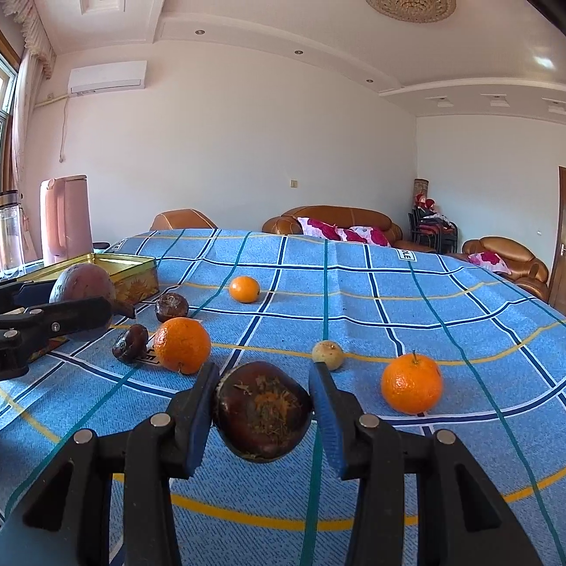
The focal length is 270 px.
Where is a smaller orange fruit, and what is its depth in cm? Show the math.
Pixel: (243, 288)
Edge pixels: (229, 287), (259, 291)
Apparent span = sqrt((259 - 229)^2 + (291 - 287)^2) = 30 px
Real span: about 4.0 cm
Depth = focal length * real span / apparent span = 270 * 4.0 / 30 = 36.0 cm
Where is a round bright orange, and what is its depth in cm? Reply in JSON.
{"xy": [412, 380], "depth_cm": 15.3}
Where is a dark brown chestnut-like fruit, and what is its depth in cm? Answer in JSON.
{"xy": [262, 411], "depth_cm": 9.3}
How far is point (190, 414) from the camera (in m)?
0.079
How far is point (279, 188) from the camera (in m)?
2.812
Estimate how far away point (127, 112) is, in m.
1.855
